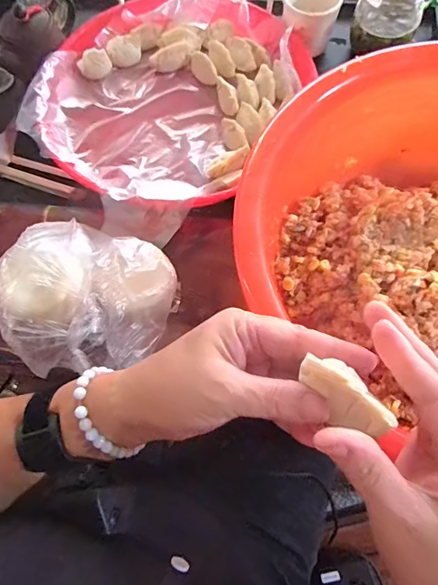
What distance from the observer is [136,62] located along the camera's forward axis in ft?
2.005

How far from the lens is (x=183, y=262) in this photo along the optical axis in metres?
0.474

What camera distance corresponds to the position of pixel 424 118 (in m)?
0.467

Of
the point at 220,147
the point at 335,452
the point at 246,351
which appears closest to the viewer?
the point at 335,452

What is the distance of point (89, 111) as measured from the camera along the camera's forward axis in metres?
0.583

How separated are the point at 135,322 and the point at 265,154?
195mm

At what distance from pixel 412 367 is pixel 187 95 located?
517 mm

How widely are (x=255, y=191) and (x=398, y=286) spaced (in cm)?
15.8

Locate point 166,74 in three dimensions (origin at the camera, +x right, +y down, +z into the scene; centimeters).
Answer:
(-7.8, -32.1, 60.9)

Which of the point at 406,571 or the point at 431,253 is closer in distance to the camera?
the point at 406,571

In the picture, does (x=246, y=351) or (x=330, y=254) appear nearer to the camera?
(x=246, y=351)

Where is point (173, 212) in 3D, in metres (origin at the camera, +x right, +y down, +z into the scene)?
(-0.053, -0.091, 0.469)

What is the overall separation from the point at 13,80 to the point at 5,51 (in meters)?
0.071

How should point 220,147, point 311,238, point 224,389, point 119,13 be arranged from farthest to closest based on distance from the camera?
1. point 119,13
2. point 220,147
3. point 311,238
4. point 224,389

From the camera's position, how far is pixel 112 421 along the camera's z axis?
246mm

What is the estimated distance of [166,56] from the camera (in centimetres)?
59.3

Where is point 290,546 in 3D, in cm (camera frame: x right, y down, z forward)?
(9.3, 33.2, 52.6)

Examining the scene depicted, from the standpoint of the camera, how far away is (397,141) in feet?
1.582

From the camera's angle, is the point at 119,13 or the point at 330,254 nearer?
the point at 330,254

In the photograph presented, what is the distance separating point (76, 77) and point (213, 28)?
21.0cm

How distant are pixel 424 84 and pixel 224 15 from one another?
12.39 inches

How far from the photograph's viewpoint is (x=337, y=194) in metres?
0.468

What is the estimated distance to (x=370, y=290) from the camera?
1.259 feet
